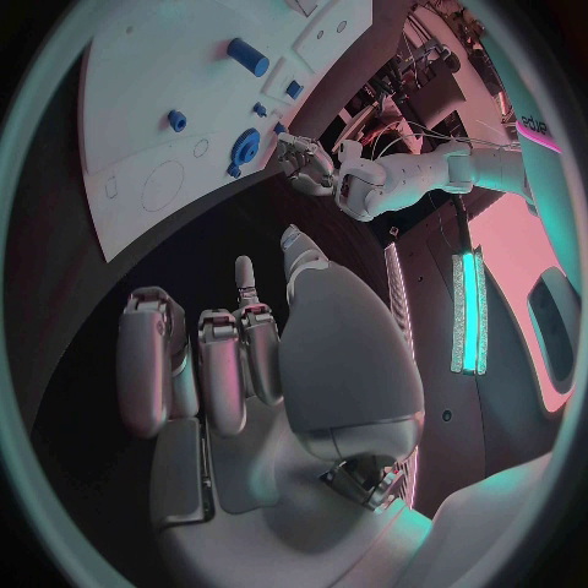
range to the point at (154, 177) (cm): 12.9
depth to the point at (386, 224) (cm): 243.2
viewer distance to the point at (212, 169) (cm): 21.9
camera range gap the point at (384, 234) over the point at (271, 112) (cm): 228.5
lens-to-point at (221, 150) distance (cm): 20.2
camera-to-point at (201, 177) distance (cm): 20.9
